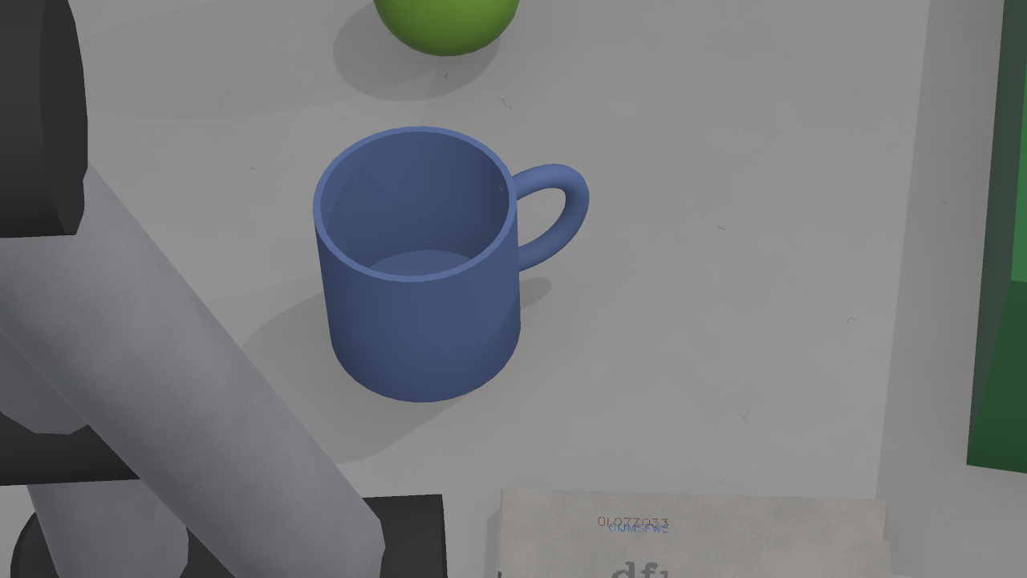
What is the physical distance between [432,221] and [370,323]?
8.1cm

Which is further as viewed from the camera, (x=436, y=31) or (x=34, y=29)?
(x=436, y=31)

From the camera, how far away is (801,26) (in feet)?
3.513

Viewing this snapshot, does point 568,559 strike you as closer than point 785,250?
Yes

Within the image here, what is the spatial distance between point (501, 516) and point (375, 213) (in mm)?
149

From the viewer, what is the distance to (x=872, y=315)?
3.163ft

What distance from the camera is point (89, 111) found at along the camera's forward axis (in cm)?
104.7

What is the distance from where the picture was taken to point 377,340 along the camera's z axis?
913 millimetres

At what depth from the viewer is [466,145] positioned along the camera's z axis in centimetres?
92.4

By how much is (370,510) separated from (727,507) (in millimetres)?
172

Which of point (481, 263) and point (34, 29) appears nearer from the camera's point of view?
point (34, 29)

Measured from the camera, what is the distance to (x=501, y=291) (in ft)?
2.992

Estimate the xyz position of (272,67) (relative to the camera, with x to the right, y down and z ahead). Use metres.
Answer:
(-0.113, -0.103, 1.061)

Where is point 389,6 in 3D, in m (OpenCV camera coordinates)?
(-0.056, -0.128, 1.029)

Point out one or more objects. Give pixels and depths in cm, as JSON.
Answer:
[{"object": "mug", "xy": [424, 229], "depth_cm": 97.5}]

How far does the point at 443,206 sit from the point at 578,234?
0.068m

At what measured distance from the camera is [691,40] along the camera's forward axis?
1066 millimetres

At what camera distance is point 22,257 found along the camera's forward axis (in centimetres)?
60.3
